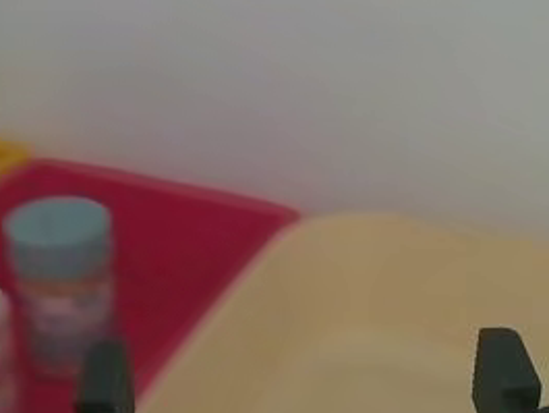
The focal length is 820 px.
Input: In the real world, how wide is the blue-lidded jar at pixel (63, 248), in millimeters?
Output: 44 mm
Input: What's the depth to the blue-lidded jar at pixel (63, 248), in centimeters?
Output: 37.0 cm
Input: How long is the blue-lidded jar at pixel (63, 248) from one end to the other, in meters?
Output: 0.088 m
